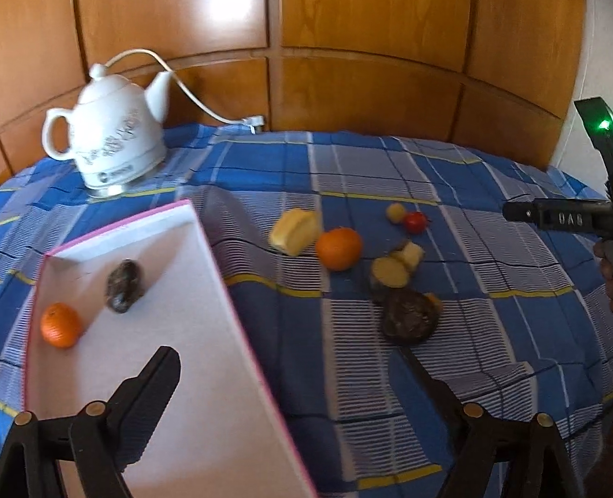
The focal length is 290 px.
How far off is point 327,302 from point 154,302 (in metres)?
0.15

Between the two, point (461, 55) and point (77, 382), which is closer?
point (77, 382)

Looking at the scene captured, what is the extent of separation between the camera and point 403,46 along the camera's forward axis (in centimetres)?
41.3

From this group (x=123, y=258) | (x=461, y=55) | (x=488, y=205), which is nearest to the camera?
(x=123, y=258)

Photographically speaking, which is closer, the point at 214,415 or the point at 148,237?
the point at 214,415

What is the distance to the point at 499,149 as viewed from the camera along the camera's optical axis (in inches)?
22.00

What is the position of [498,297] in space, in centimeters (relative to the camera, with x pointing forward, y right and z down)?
(25.1, 20.6, 4.6)

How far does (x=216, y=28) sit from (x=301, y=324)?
0.50 metres

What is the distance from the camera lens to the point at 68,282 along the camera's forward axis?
0.22m

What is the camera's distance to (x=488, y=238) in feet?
1.05

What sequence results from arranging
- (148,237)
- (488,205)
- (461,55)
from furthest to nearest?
(461,55) → (488,205) → (148,237)

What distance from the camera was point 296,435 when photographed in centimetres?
14.5

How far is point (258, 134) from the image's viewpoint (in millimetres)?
486

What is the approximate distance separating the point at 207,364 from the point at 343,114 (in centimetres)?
50.1

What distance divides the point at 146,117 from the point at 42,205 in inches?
9.33

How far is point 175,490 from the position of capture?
0.12 m

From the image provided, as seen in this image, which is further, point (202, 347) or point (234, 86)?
point (234, 86)

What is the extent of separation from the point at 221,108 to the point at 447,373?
0.54 metres

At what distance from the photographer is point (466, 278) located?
10.54 inches

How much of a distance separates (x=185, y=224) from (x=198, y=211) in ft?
0.09

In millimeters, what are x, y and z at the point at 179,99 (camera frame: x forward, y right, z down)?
(458, -237, -296)

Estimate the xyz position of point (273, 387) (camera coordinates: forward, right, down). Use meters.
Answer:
(0.168, -0.020, 0.089)

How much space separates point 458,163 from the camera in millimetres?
473
